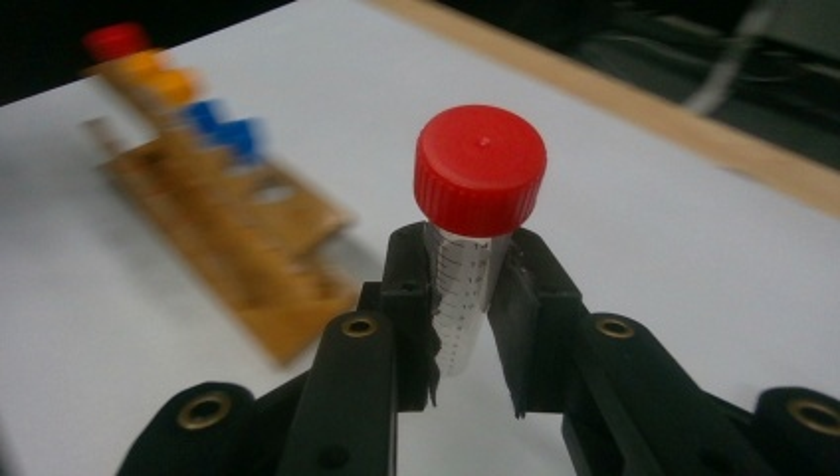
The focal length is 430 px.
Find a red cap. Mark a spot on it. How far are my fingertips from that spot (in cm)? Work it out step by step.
Where the fingertips would meet: pixel (453, 262), depth ~ 11.2 cm
Red cap: pixel (480, 165), depth ~ 6.0 cm
Forward = object depth - fingertip depth = 6.0 - 11.2 = -5.2 cm
Right of the fingertips ~ 0.0 cm
Down from the fingertips ~ -1.7 cm
Distance = sqrt(forward**2 + right**2 + down**2) = sqrt((-5.2)**2 + 0.0**2 + (-1.7)**2) = 5.5 cm
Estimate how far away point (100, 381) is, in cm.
24.8
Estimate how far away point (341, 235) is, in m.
0.321
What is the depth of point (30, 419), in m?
0.235
